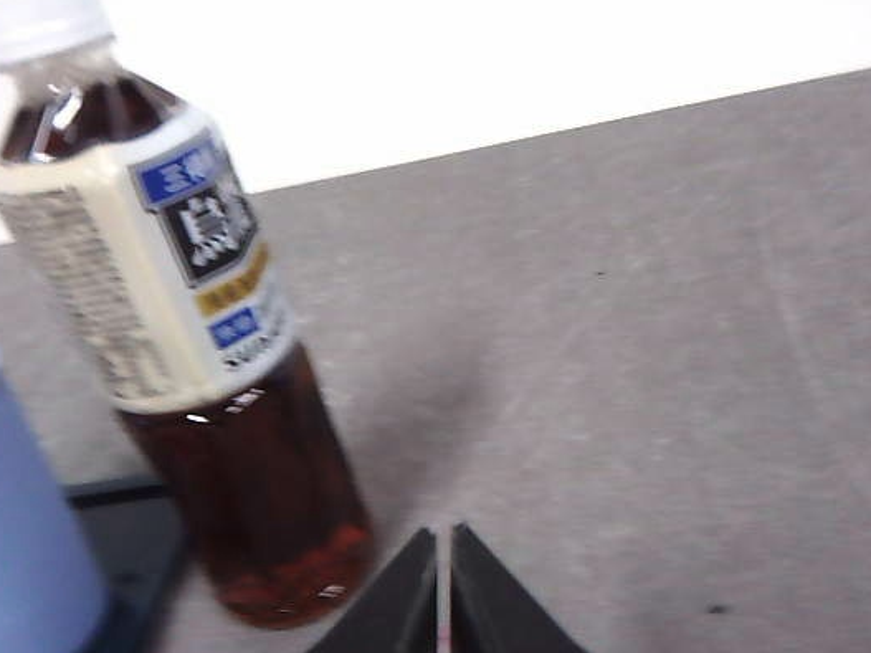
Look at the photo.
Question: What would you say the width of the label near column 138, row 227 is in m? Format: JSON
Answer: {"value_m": 0.059}

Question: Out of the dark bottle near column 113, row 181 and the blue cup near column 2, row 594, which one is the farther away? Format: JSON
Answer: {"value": "blue cup"}

